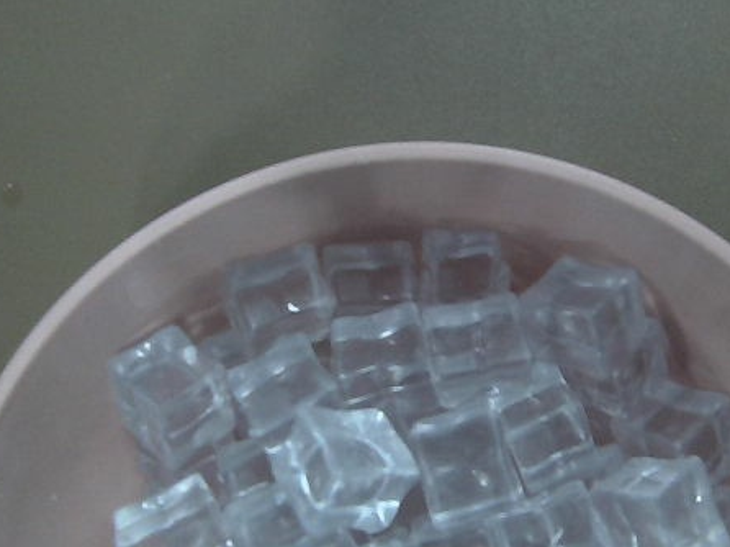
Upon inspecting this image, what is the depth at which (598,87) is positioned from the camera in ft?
0.798

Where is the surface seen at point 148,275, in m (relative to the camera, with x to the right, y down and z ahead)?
(-0.048, 0.001, 0.172)

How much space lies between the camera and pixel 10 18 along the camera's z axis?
268mm

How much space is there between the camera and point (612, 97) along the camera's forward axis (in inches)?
9.55

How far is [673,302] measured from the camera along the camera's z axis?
176 millimetres

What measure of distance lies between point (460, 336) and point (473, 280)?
0.049ft

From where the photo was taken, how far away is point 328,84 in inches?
10.00

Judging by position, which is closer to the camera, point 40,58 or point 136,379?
point 136,379

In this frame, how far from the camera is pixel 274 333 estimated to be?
193mm

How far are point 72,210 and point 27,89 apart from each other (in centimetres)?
4.4

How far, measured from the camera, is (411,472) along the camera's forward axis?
0.586 ft

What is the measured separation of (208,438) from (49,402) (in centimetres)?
3.7

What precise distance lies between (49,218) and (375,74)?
0.120 m

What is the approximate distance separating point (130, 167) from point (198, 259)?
0.098 metres

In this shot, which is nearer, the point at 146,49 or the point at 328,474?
the point at 328,474

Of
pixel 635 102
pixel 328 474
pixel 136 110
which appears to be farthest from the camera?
pixel 136 110

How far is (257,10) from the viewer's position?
258 millimetres

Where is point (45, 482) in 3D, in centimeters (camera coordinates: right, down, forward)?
(-7.6, 5.0, 18.5)

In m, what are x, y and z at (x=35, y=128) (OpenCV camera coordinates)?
(-0.111, -0.049, 0.266)

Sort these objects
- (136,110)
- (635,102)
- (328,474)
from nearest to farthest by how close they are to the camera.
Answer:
(328,474) → (635,102) → (136,110)

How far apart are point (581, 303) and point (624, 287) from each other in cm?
1.1

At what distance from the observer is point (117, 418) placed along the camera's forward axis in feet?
0.639

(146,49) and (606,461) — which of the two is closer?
(606,461)
